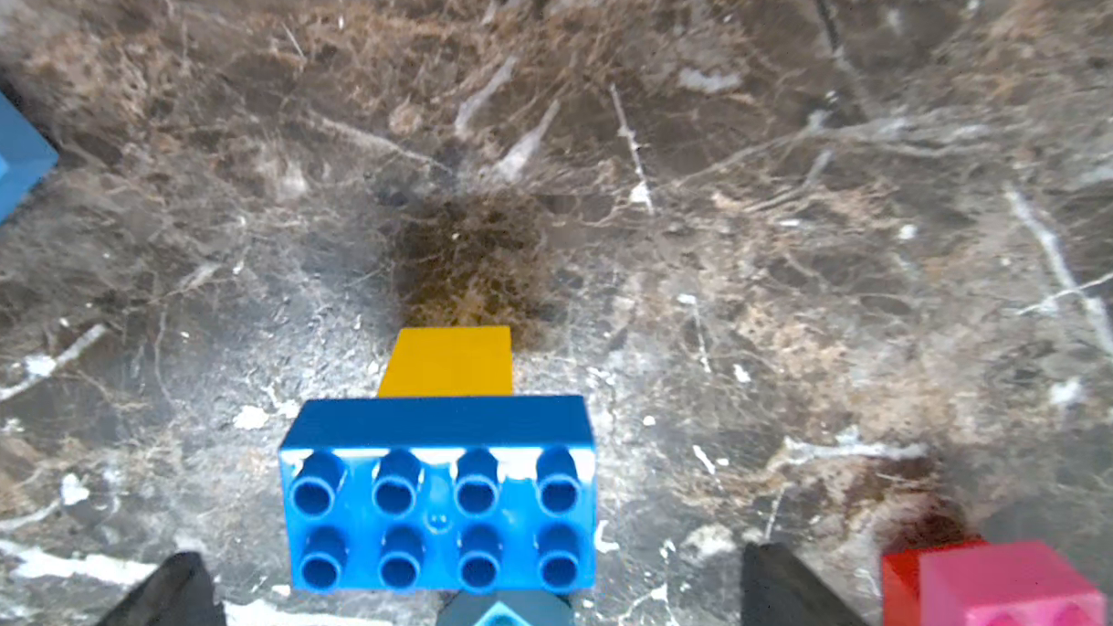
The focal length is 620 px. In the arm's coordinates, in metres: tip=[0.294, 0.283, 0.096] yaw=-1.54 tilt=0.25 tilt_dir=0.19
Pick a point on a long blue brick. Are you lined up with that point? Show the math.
Long blue brick: pixel (435, 492)
Where the gripper would land: (487, 484)
Error right in the picture ≈ -0.010 m
Error up in the picture ≈ -0.004 m
Picture right, in the arm's axes = (cos(yaw), sin(yaw)) = (cos(-1.54), sin(-1.54)) = (0.031, -1.000)
Picture up, in the arm's axes = (-sin(yaw), cos(yaw)) = (1.000, 0.031)
Move = error right × picture right + error up × picture up = -0.010 × (0.031, -1.000) + (-0.004) × (1.000, 0.031) = (-0.004, 0.010) m
Target = tip + move = (0.294, 0.283) + (-0.004, 0.010) = (0.290, 0.293) m
Distance to move = √((-0.004)² + 0.010²) = 0.011 m
Lined up (within 0.02 m)? 0.011 < 0.02, so yes
